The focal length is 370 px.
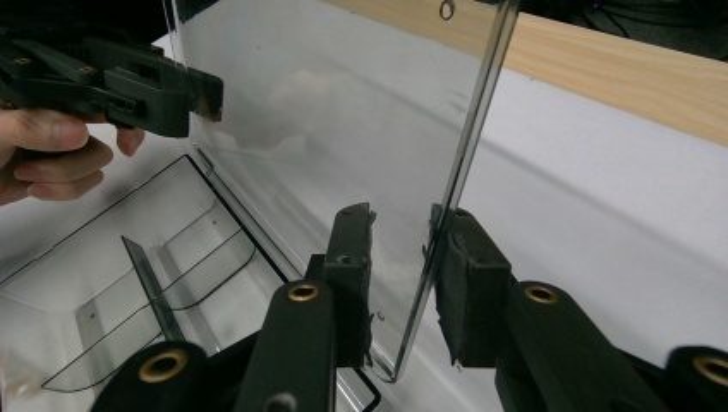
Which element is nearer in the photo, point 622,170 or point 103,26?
point 622,170

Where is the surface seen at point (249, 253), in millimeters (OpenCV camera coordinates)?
(-68, 29, 225)

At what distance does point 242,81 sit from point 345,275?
128 millimetres

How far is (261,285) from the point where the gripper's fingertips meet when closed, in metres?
0.124

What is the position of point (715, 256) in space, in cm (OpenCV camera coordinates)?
(15.4, 2.2, 16.2)

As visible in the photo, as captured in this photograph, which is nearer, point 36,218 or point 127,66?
point 127,66

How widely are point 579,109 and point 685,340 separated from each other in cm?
14.1

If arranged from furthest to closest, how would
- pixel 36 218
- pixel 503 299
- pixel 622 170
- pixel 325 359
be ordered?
pixel 36 218 → pixel 622 170 → pixel 503 299 → pixel 325 359

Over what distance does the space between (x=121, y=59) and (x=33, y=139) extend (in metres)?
0.062

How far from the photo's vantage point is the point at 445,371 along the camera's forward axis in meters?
0.162

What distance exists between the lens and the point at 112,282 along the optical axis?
240 mm

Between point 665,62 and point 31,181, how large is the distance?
0.433 m

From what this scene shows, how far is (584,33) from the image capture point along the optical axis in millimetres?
304

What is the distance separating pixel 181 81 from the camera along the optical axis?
0.209 meters

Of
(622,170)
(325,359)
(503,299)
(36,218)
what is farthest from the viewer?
(36,218)

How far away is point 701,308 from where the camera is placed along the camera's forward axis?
15.2 centimetres

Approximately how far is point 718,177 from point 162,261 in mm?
315

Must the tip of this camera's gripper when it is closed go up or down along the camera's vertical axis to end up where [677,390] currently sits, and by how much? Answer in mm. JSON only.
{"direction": "down", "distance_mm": 21}

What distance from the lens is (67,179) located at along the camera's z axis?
0.233 m

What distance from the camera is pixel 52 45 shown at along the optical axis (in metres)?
0.199

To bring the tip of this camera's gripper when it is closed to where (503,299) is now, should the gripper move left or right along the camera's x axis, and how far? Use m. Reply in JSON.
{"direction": "right", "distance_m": 0.019}

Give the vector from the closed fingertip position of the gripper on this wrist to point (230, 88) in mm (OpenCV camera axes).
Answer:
(-72, -63, 66)

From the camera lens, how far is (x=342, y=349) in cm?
7.4

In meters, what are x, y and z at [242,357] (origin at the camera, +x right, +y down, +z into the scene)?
(-0.021, 0.026, 0.064)

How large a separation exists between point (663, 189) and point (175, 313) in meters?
0.271

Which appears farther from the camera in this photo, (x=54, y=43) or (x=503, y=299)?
(x=54, y=43)

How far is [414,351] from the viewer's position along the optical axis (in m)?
0.170
